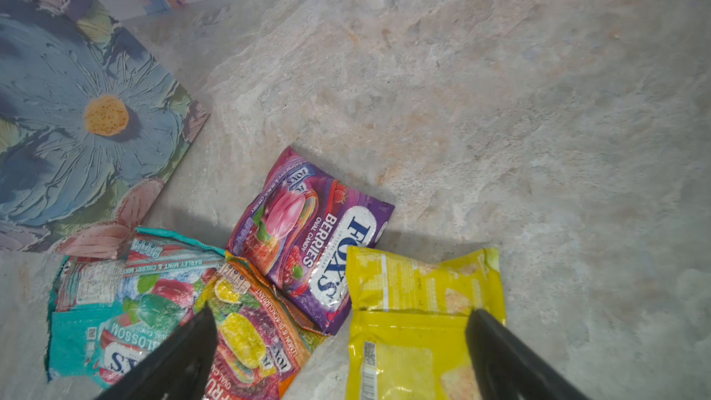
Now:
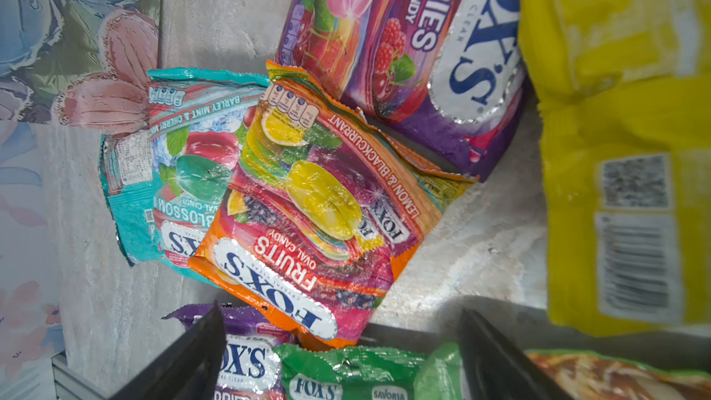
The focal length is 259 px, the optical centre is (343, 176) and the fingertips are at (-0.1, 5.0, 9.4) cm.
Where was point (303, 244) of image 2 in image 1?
[225, 370]
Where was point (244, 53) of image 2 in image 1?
[209, 221]
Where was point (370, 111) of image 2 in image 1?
[280, 288]
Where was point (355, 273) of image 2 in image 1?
[255, 393]
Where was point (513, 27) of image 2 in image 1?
[343, 267]
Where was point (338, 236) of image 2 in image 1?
[249, 365]
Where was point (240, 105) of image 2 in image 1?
[201, 266]
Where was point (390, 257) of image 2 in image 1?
[278, 381]
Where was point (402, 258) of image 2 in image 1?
[285, 382]
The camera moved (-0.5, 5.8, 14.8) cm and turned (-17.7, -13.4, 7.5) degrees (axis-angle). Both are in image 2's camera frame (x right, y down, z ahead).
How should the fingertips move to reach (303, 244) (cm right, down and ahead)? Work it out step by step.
Same point in image 1: (225, 370)
Lens distortion: small, but non-square pixels can throw off triangulation
Estimated depth ~ 15.8 cm
Right of the camera ~ -2.4 cm
Down from the camera ~ 3.9 cm
Offset = (right, down, depth) - fingertips = (-2.4, 3.9, 15.8) - (-0.1, 5.0, 9.4) = (-2.3, -1.1, 6.4) cm
Between the fingers? no
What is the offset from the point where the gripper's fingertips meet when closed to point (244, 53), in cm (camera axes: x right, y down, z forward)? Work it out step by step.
Same point in image 1: (209, 221)
Lens distortion: small, but non-square pixels can throw off triangulation
Estimated depth ~ 21.4 cm
Right of the camera ~ -8.1 cm
Down from the camera ~ -9.5 cm
Offset = (right, down, depth) - fingertips = (-8.1, -9.5, 21.4) - (-0.1, 5.0, 9.4) = (-8.0, -14.5, 12.0) cm
Between the fingers? no
